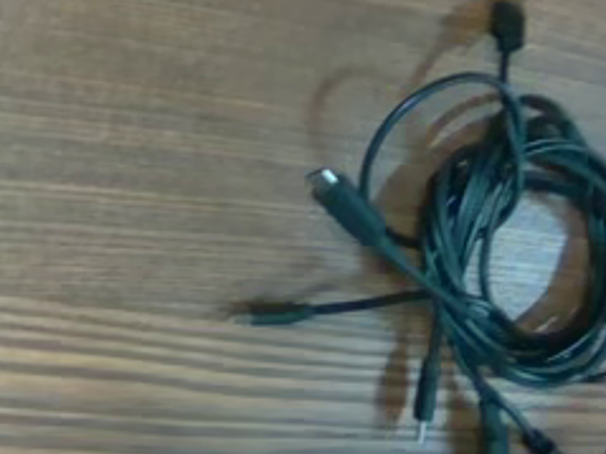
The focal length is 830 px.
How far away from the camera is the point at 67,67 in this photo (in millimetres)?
262

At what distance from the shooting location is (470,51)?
32.8cm

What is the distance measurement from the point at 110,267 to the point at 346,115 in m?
0.10

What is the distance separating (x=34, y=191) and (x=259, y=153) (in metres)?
0.08

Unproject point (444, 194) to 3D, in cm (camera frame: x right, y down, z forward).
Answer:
(5.0, -1.3, 30.3)

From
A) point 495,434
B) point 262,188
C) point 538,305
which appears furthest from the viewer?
point 538,305

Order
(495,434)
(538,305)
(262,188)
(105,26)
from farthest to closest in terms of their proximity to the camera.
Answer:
1. (538,305)
2. (495,434)
3. (262,188)
4. (105,26)

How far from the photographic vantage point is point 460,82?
32.3cm

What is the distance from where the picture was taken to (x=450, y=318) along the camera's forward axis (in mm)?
299

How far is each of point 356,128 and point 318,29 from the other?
0.04 m

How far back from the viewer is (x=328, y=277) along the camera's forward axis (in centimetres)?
30.3

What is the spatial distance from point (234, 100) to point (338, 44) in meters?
0.05

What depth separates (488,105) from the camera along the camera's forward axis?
33.1 cm

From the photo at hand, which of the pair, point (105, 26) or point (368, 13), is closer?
point (105, 26)

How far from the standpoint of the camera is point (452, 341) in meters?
0.31

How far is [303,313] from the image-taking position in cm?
28.7

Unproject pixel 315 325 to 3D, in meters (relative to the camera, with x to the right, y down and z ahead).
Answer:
(0.004, 0.035, 0.301)

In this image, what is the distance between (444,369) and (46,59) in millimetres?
185

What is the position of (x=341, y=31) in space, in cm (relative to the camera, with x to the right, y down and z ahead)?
(1.4, -7.3, 30.4)

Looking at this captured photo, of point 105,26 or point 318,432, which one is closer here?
point 105,26

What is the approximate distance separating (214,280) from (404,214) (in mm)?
79

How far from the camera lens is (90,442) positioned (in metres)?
0.27

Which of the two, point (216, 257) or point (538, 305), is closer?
point (216, 257)
